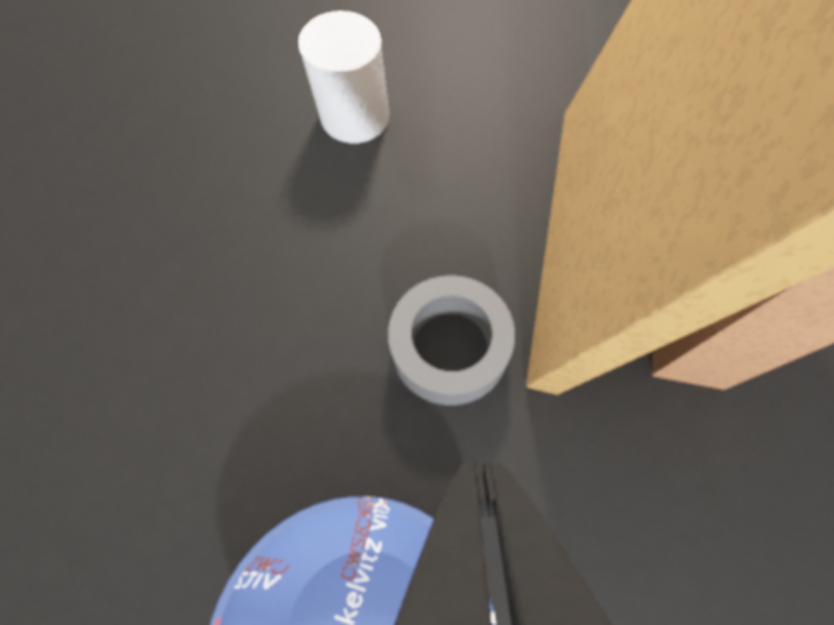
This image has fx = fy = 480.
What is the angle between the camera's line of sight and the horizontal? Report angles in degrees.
67
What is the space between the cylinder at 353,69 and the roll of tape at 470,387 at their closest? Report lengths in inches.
3.6
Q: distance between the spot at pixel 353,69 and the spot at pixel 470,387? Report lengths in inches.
5.5
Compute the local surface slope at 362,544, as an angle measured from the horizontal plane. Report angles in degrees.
38
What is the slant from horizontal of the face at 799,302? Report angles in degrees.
90
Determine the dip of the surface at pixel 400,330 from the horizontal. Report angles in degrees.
0
